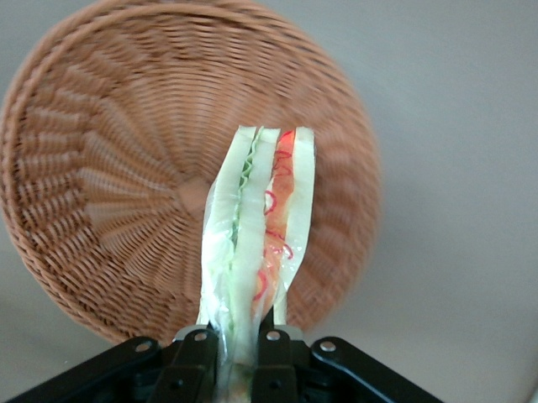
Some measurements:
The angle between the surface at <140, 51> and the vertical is 31 degrees.
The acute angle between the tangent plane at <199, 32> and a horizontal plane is 60 degrees.
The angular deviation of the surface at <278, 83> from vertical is 39 degrees.
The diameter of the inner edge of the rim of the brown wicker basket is 26.8 centimetres.
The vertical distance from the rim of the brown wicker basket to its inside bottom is 4.6 centimetres.
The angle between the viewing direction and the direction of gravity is 14 degrees.
